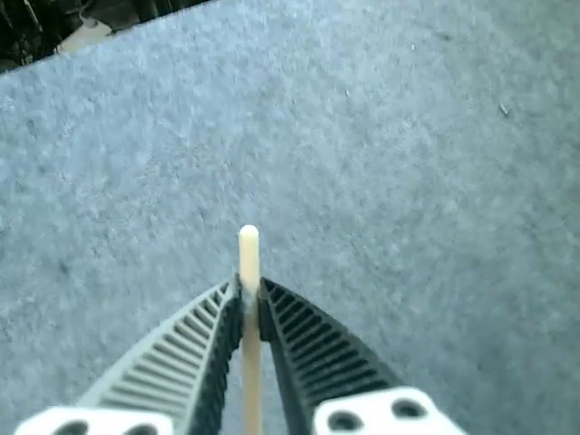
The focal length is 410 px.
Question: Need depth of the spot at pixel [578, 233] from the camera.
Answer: 25.7 cm.

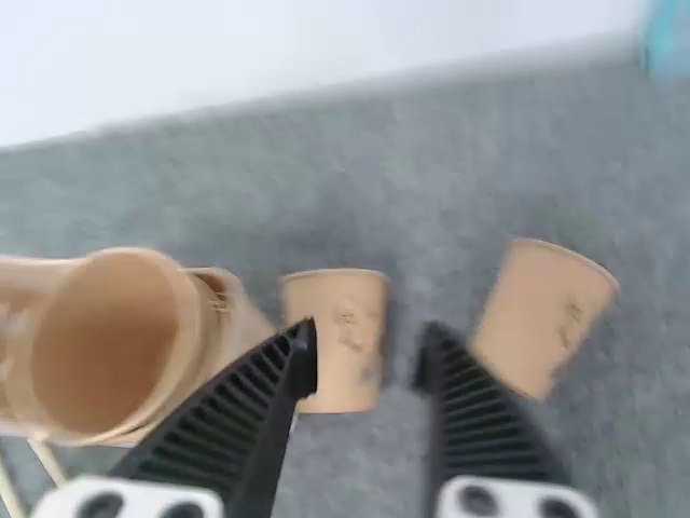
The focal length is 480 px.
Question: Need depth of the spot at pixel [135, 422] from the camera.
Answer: 17.6 cm.

